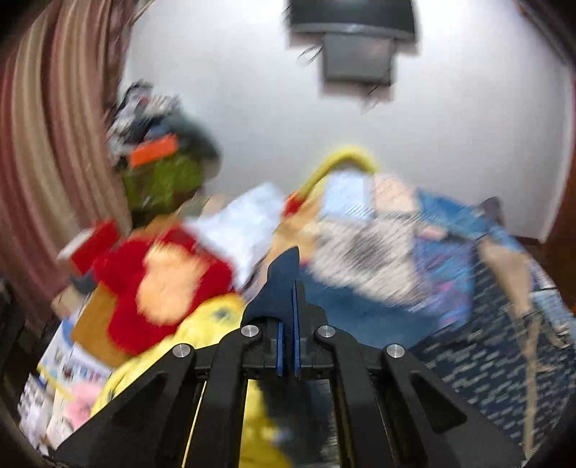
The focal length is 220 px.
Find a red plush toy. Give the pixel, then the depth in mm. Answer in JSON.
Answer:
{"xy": [158, 281], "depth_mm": 329}

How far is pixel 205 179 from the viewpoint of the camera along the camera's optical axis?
156.3 centimetres

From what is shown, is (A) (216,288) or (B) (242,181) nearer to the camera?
(A) (216,288)

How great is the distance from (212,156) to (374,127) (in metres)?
1.054

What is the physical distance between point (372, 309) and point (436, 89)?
1.347m

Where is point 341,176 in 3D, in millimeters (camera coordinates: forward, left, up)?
(644, -162, 168)

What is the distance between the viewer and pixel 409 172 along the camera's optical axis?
1.224 meters

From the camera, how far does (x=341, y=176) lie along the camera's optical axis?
645 millimetres

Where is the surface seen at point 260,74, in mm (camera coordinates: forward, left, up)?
(1089, 167, 952)

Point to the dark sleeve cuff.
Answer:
[284, 274]

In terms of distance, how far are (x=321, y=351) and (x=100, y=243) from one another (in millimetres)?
913

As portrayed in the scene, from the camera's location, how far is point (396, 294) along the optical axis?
14.46 inches

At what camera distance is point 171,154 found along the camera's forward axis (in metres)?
1.101

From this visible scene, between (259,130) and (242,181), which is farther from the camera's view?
(242,181)

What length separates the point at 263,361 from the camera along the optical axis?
68 millimetres

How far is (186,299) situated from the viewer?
34.1 cm

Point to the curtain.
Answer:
(47,137)

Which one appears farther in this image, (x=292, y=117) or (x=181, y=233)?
(x=292, y=117)

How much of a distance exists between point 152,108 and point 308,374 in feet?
5.013

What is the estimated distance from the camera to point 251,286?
44.7 centimetres
